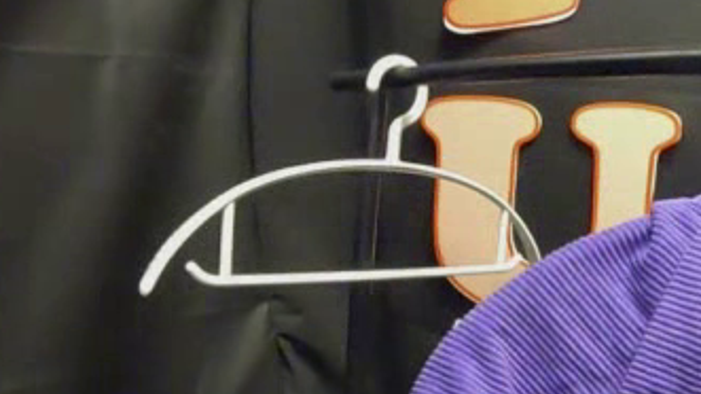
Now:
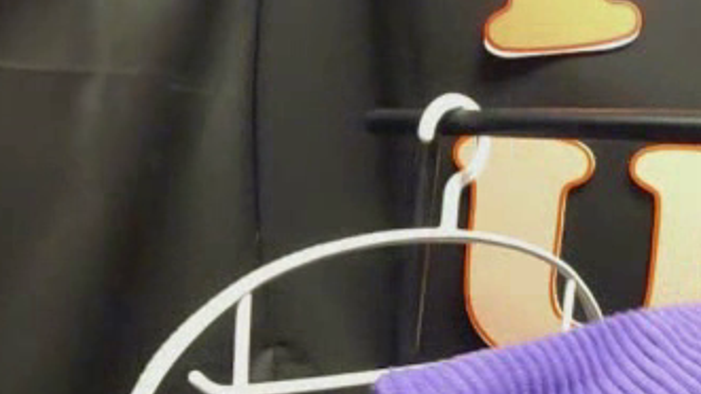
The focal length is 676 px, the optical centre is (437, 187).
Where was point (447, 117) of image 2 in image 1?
[390, 73]
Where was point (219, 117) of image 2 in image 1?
[217, 95]
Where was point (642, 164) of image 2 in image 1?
[581, 120]
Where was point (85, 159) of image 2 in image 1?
[103, 128]
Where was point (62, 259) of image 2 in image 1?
[85, 211]
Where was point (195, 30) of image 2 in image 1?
[194, 20]
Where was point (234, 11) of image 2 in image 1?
[227, 3]
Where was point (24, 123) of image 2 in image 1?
[52, 97]
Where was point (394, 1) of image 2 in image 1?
out of view
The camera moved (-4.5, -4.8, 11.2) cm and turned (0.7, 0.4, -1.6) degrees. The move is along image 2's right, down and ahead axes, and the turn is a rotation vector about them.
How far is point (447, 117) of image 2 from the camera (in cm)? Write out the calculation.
Match in image 1: (390, 73)
Lens distortion: too large to triangulate
Depth by eye ≈ 41.0 cm
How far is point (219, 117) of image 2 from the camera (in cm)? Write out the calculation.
Match in image 1: (217, 95)
Lens distortion: too large to triangulate
Depth by eye ≈ 79.9 cm
